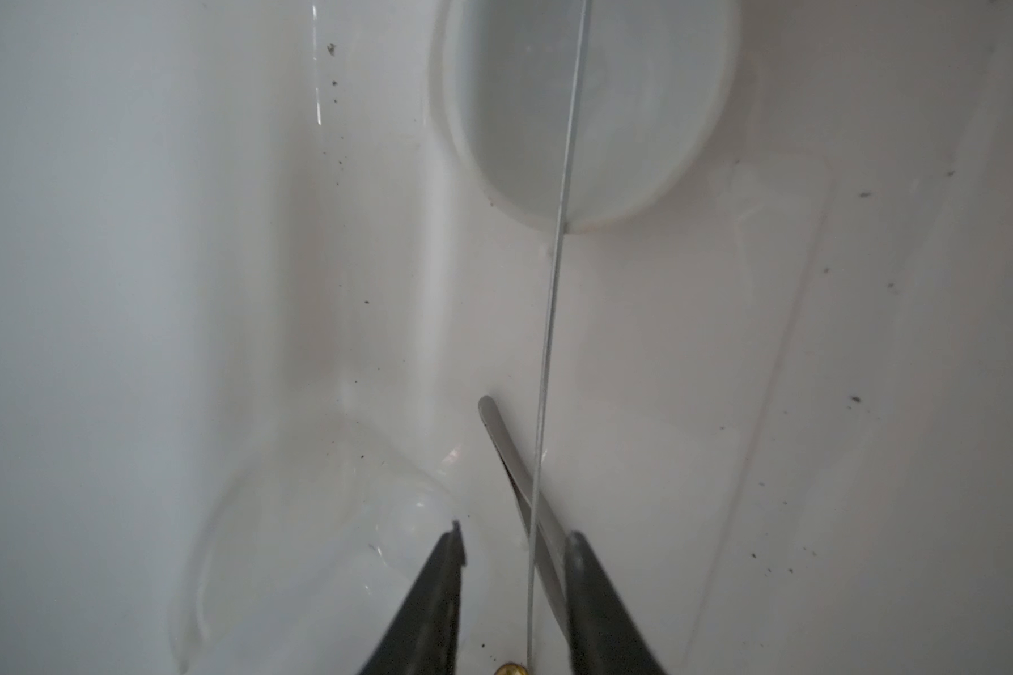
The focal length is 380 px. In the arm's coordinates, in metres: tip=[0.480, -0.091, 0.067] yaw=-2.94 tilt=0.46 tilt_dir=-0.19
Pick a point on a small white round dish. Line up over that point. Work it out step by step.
Small white round dish: at (664, 43)
Going straight down, the gripper lands at: (569, 444)
Error right in the image: about 0.021 m
Error up in the image: about 0.113 m
Image right, in the arm's axes = (cos(yaw), sin(yaw)) = (cos(-2.94), sin(-2.94)) = (-0.980, -0.200)
Image up, in the arm's axes = (-sin(yaw), cos(yaw)) = (0.200, -0.980)
Move = error right * image right + error up * image up = 0.021 * (-0.980, -0.200) + 0.113 * (0.200, -0.980) = (0.002, -0.115) m
Target = tip + move = (0.480, -0.091) + (0.002, -0.115) = (0.482, -0.206) m
Length of the move = sqrt(0.002^2 + (-0.115)^2) = 0.115 m
Lined up before the move (within 0.02 m)? 0.115 >= 0.02, so no
